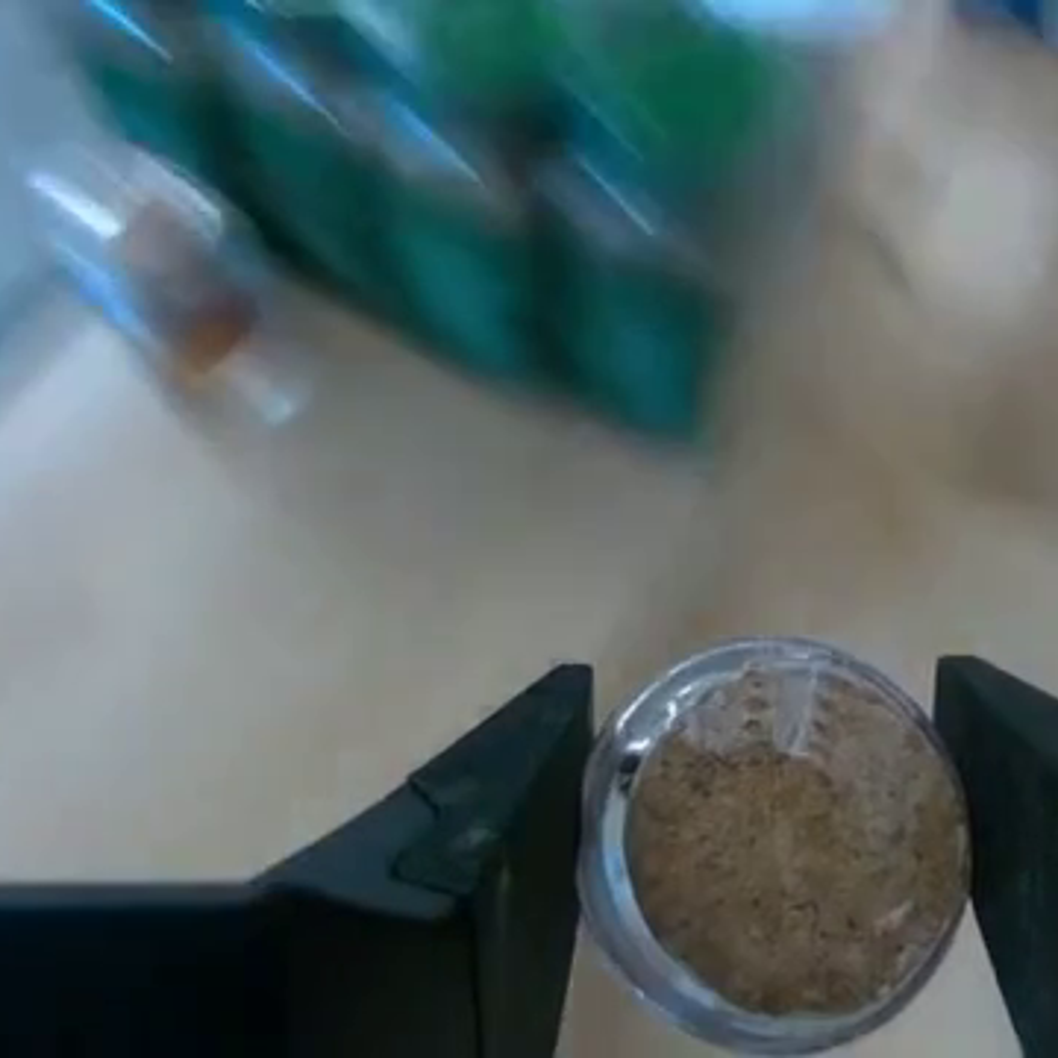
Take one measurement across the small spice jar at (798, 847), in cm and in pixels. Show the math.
True size: about 3.3 cm
Edge pixels: (583, 847), (968, 847)
Apparent size = 968 - 583 = 385 px
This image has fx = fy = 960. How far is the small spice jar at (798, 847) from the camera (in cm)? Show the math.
Depth = focal length * true size / apparent size = 960 * 3.3 / 385 = 8.2 cm
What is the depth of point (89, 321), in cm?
26.8
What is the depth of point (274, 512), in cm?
24.5
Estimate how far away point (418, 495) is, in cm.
24.9
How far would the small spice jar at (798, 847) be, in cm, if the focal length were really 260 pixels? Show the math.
Depth = focal length * true size / apparent size = 260 * 3.3 / 385 = 2.2 cm
